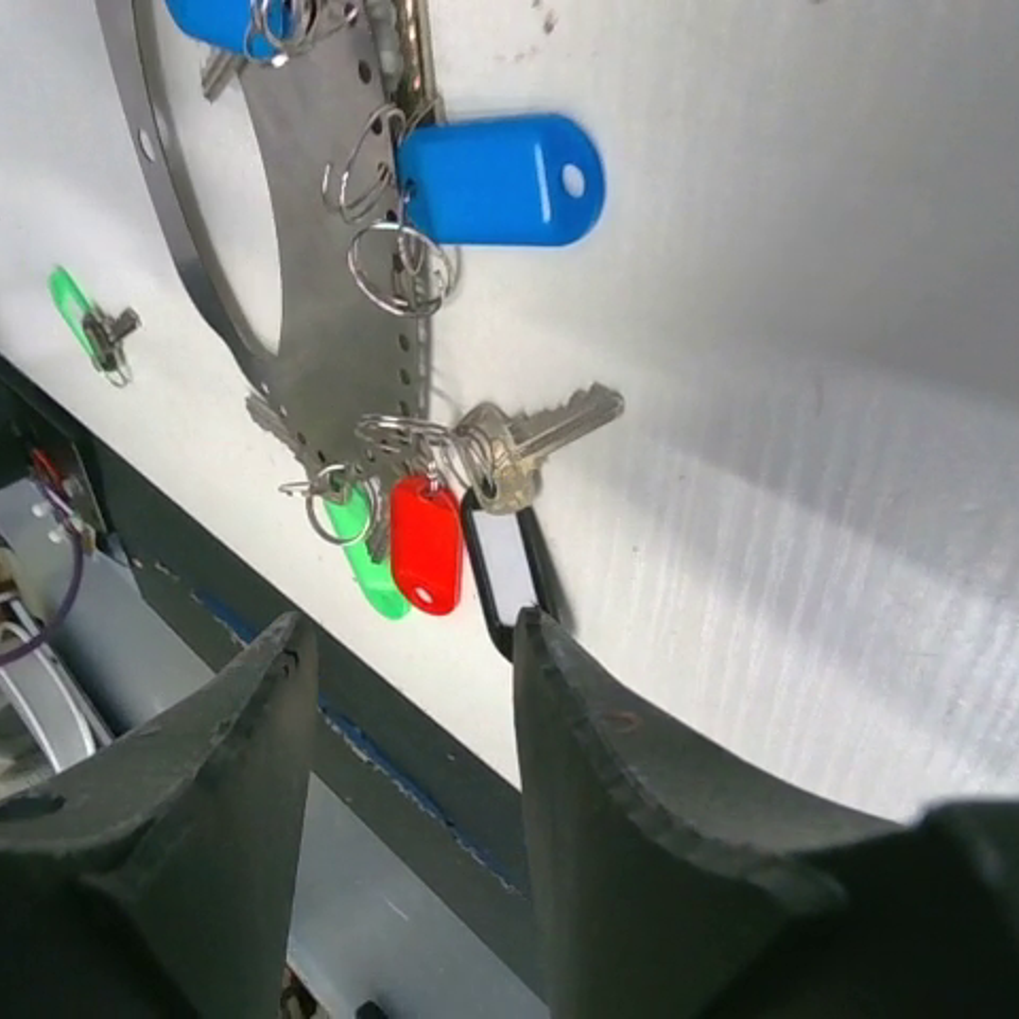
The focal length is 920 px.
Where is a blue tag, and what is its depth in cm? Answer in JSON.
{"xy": [504, 179], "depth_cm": 16.1}
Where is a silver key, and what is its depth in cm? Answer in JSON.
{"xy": [529, 436], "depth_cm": 19.4}
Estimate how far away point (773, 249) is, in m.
0.13
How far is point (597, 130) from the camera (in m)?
0.15
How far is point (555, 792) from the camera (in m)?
0.10
